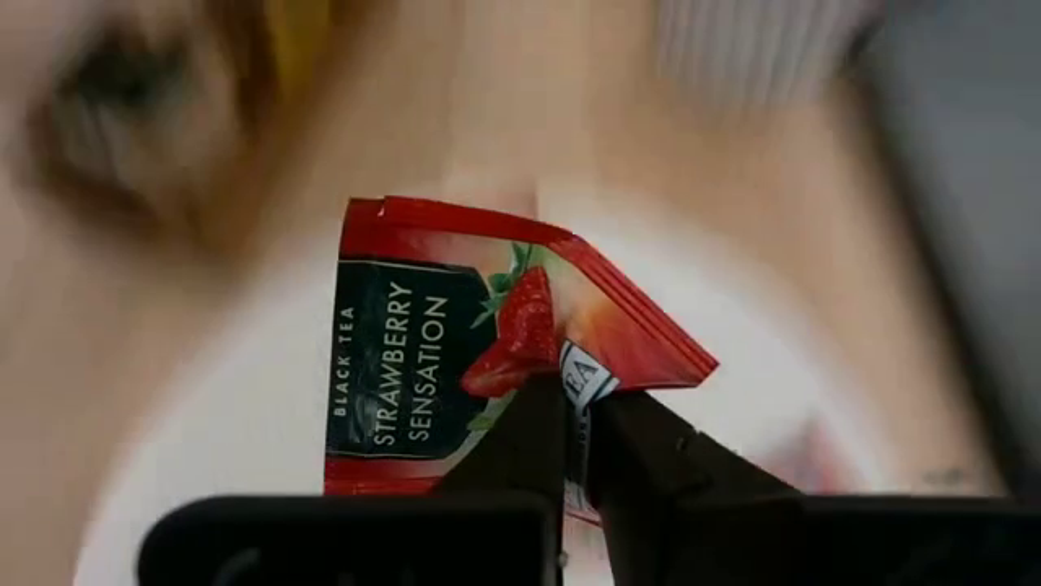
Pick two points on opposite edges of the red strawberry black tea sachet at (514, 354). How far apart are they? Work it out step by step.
Real size ≈ 7.2 cm
Edge pixels: (334, 343), (712, 368)
Size in pixels = sqrt((712 - 334)^2 + (368 - 343)^2) = 379 px
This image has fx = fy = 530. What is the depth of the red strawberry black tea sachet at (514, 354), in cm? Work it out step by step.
Distance = focal length * real size / size in pixels = 530 * 7.2 / 379 = 10.1 cm
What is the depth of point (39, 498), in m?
0.198
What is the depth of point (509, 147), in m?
0.297
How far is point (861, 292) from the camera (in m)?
0.300
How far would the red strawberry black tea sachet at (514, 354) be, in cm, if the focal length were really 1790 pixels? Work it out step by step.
Distance = focal length * real size / size in pixels = 1790 * 7.2 / 379 = 34.0 cm
